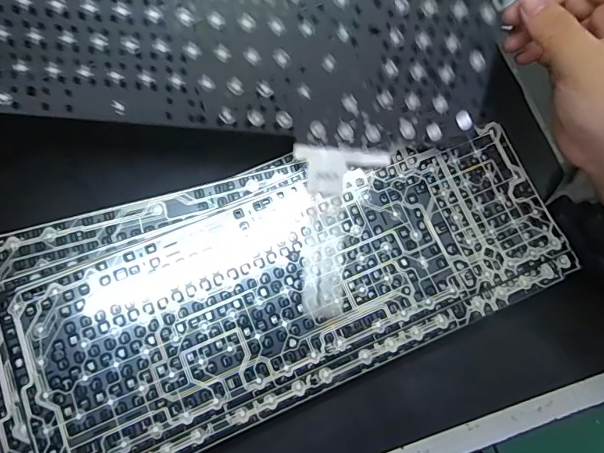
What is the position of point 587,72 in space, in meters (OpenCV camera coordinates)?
(0.165, -0.089, 0.256)

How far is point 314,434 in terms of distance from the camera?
0.28 metres

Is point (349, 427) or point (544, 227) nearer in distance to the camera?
point (349, 427)

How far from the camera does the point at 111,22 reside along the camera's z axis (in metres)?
0.26

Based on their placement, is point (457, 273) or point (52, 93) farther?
point (457, 273)

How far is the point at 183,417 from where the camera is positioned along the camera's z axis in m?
0.26

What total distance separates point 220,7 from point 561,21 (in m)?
0.20

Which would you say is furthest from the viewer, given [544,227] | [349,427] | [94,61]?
[544,227]

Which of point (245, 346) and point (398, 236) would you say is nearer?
point (245, 346)

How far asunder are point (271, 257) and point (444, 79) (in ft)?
0.54

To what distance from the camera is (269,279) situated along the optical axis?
284 millimetres

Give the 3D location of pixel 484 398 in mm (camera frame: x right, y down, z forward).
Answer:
(127, 120, 310)

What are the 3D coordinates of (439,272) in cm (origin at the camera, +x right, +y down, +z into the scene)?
(9.4, 3.1, 30.0)

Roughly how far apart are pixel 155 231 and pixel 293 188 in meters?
0.10

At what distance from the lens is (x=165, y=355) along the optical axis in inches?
10.39

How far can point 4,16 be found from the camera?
9.74 inches

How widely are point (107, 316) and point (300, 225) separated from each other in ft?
0.45

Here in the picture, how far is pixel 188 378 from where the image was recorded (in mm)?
263

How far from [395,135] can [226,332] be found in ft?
0.57

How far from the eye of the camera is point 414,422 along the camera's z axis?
0.30 m

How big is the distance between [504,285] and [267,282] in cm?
16.3

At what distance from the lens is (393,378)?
0.994 ft

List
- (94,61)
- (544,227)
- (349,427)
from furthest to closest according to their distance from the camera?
(544,227), (349,427), (94,61)
